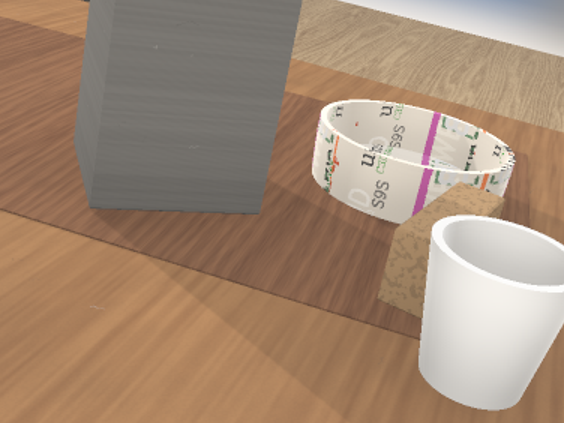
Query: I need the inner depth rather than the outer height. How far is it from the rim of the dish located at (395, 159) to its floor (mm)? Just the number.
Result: 24
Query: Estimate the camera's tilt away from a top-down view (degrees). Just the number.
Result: 66
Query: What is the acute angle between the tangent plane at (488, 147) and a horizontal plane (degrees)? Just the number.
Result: 87
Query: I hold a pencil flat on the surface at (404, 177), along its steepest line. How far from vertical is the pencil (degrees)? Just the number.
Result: 2
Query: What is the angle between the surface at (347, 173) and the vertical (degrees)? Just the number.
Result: 3
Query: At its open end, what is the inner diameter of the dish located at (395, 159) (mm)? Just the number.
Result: 90
